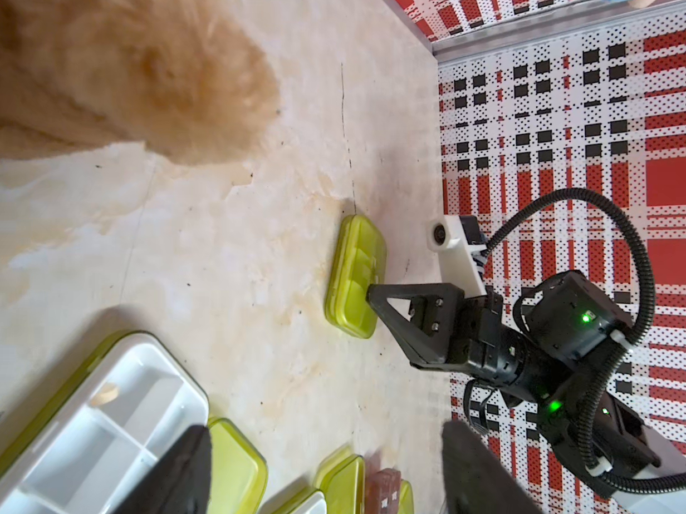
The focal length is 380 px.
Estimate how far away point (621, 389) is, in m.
0.618
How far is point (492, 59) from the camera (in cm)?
68.0
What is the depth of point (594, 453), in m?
0.317
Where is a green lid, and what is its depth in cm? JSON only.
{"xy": [358, 269], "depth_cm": 32.9}
